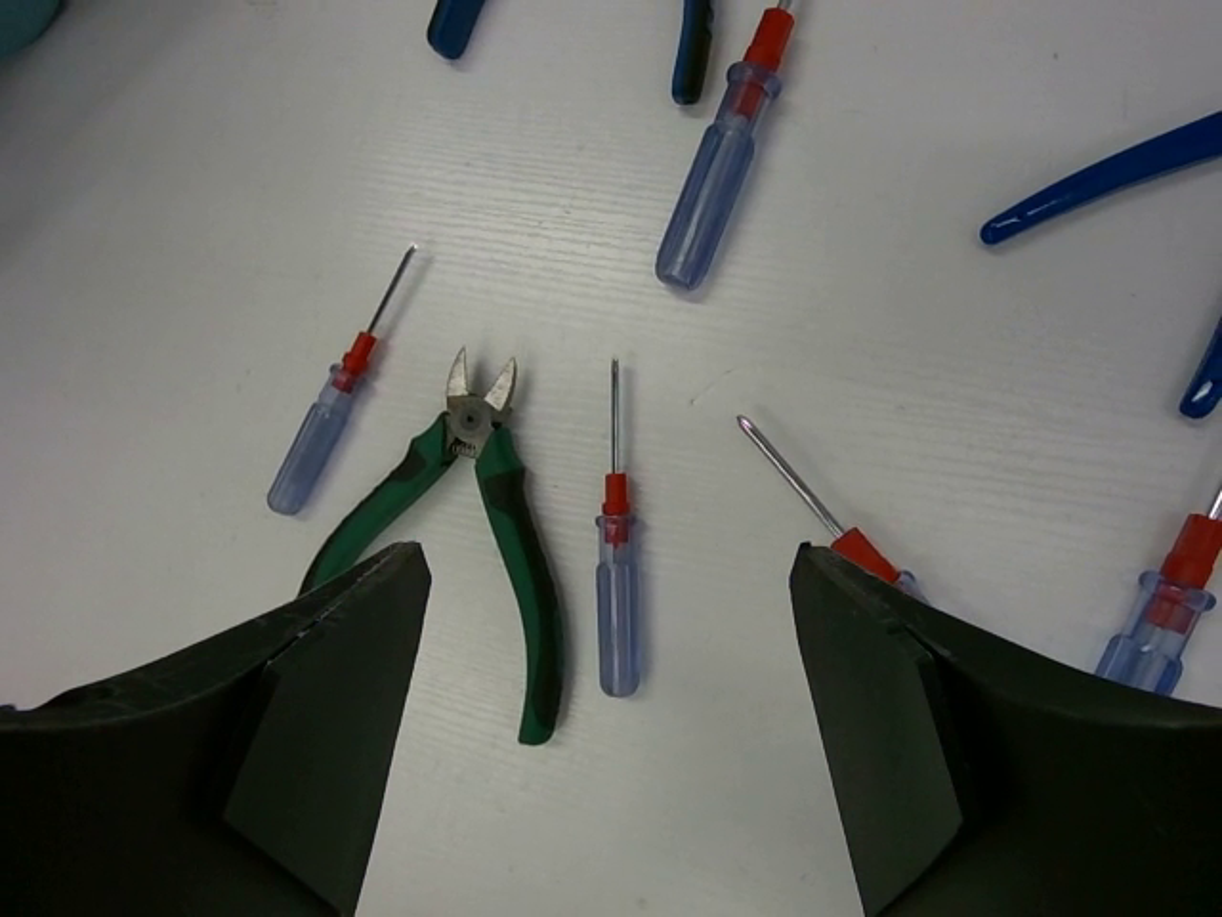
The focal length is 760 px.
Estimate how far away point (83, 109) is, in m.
0.357
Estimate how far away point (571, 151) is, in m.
0.296
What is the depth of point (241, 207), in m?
0.335
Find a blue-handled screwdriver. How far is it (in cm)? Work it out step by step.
Position in the image: (615, 575)
Edges: (612, 365), (620, 696)
Size in pixels = sqrt((620 - 612)**2 + (696 - 365)**2) = 331 px
Real size ~ 12.4 cm
Depth = focal length * real size / size in pixels = 760 * 12.4 / 331 = 28.5 cm
